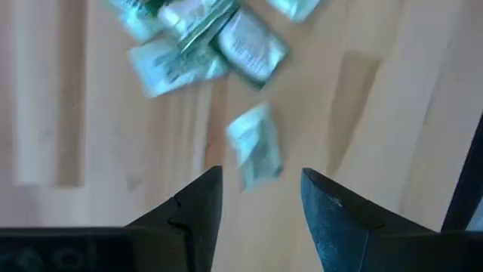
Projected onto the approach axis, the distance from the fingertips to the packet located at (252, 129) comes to 3.2 inches.
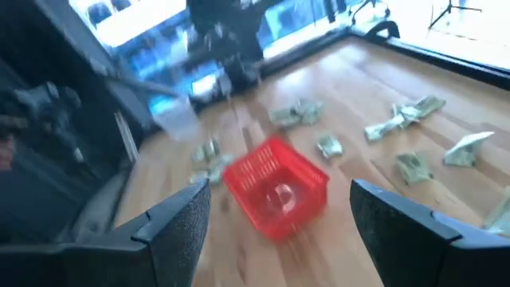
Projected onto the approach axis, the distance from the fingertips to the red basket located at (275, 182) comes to 11.5 inches.
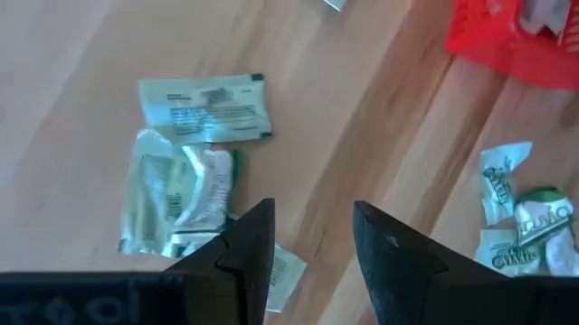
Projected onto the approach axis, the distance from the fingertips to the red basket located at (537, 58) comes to 2.7 inches.
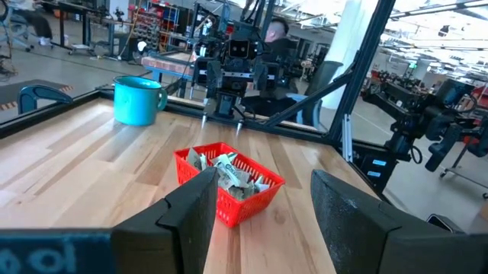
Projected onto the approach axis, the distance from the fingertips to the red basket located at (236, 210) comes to 7.0 inches.
